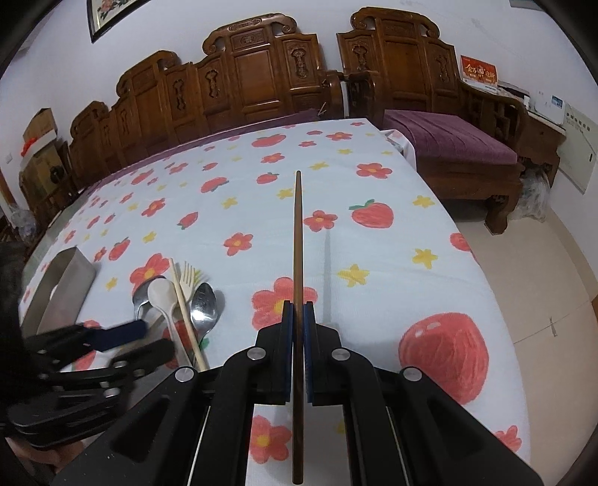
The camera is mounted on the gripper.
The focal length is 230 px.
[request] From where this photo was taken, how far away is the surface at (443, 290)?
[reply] 16.7 centimeters.
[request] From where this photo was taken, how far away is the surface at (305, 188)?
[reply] 30.4 centimeters.
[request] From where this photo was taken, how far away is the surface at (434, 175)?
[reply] 64.2 centimeters.
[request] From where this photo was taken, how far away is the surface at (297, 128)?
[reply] 51.4 centimeters.
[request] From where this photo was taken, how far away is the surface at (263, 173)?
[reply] 35.7 centimeters.
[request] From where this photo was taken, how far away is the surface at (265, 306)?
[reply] 18.9 centimeters.
